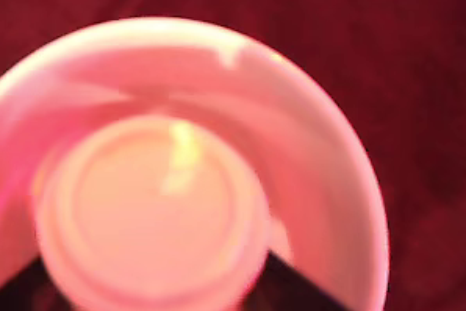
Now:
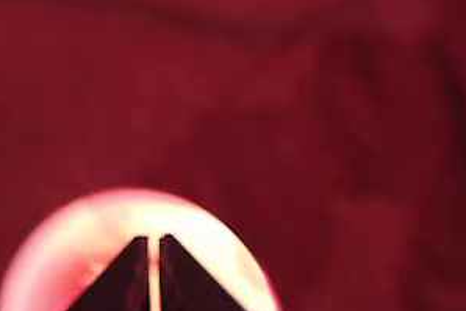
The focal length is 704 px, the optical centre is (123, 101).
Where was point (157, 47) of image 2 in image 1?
out of view
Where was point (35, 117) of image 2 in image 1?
out of view
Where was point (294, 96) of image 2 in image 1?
out of view
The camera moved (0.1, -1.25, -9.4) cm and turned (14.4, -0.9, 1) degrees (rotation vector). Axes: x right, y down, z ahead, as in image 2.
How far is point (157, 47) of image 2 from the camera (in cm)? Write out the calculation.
In image 1: out of view, so can't triangulate
Depth by eye: about 32.7 cm
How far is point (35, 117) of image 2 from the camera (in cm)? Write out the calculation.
In image 1: out of view, so can't triangulate
Depth by eye: about 31.2 cm
